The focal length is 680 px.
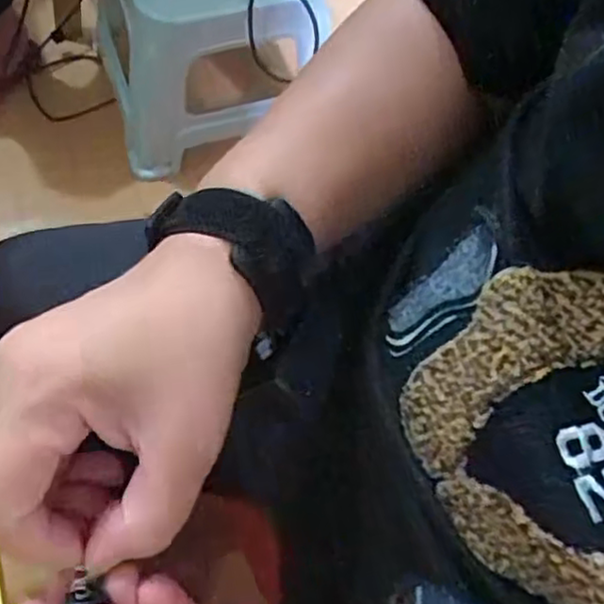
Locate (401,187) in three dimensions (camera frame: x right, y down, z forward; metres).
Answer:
(0.043, -0.052, 0.309)

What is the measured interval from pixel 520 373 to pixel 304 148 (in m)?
0.12

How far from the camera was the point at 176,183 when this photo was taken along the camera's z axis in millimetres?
962

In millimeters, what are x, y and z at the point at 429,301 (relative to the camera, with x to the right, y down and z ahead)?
(51, -2, 294)

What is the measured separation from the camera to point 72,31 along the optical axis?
1.05m

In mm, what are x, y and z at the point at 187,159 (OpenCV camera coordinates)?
(-162, -202, 938)

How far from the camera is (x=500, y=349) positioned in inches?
9.69

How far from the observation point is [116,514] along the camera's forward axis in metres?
0.22

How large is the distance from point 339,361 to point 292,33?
0.64 metres

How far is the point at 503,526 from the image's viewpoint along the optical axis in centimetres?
25.5

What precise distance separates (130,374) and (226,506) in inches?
3.57

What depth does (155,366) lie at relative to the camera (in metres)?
0.21

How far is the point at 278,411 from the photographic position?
280 millimetres

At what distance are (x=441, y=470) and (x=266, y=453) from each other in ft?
0.22

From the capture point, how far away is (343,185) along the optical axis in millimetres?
297

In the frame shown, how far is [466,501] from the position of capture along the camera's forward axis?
264 millimetres

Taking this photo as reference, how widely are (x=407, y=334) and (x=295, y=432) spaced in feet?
0.20
